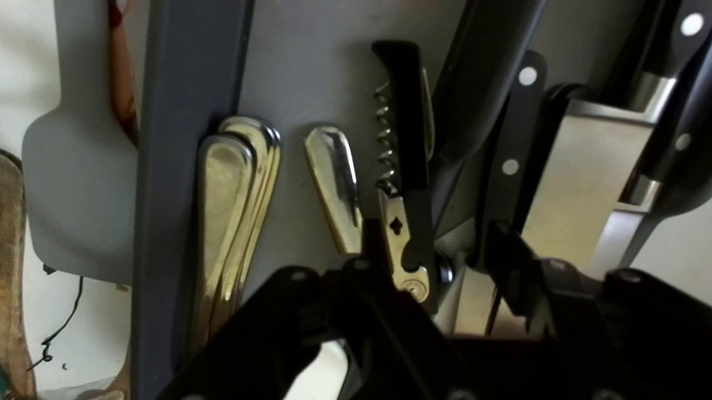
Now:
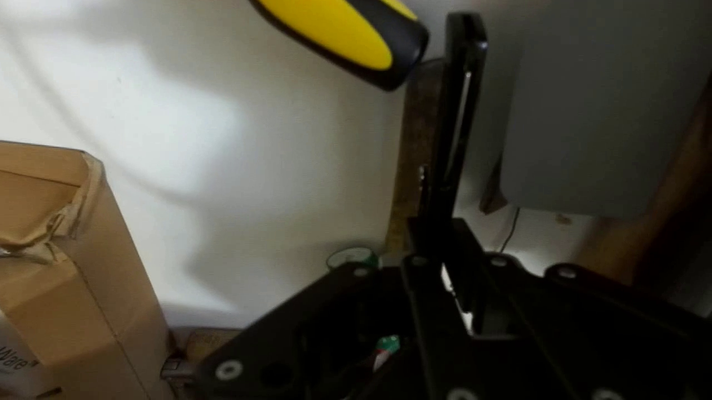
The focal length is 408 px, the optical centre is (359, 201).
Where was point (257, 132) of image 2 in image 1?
out of view
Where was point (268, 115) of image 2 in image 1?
out of view
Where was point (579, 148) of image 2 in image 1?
[77, 226]
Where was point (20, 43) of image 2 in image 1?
out of view
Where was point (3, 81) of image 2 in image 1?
out of view
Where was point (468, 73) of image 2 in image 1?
moved
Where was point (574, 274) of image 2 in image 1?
on the gripper
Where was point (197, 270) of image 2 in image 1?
out of view
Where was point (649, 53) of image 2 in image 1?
[100, 168]
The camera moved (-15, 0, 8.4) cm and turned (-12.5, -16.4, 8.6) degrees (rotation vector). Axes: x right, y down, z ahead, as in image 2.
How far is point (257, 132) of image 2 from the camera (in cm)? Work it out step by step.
Match in image 1: out of view, so can't triangulate
Depth ≈ 17.1 cm
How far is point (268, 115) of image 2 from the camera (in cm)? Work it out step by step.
Match in image 1: out of view, so can't triangulate
Depth ≈ 16.5 cm
